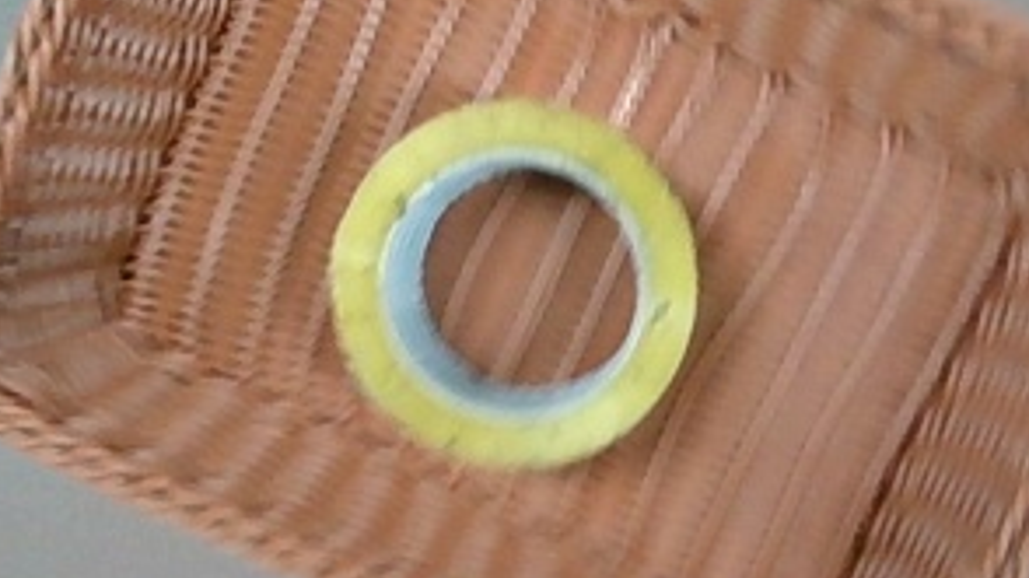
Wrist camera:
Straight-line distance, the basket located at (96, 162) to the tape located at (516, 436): 16.7 cm.
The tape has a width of 11.2 cm.
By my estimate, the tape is 42.3 cm from the camera.
